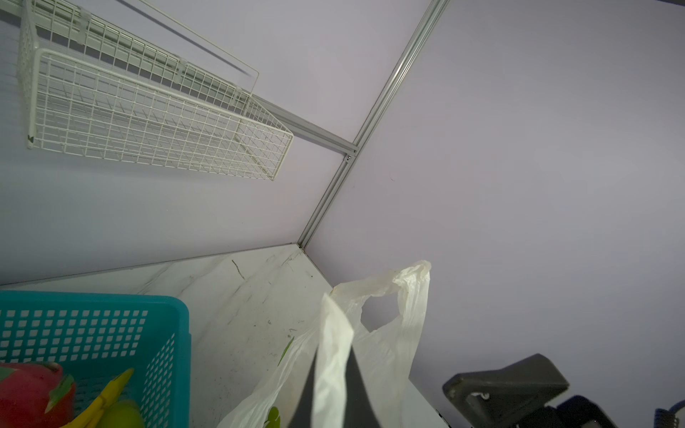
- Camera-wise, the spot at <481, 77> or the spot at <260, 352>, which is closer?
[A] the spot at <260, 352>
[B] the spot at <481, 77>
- [A] the spot at <260, 352>
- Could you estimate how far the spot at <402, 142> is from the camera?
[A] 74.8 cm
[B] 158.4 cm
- [A] 74.8 cm
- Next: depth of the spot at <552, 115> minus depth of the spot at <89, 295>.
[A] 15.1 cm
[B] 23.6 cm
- [B] 23.6 cm
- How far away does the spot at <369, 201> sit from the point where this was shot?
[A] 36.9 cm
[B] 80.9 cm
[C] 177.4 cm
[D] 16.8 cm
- [B] 80.9 cm
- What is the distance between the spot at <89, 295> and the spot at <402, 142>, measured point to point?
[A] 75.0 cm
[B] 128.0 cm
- [A] 75.0 cm
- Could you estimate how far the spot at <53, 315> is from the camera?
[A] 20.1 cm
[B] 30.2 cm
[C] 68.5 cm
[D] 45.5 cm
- [B] 30.2 cm
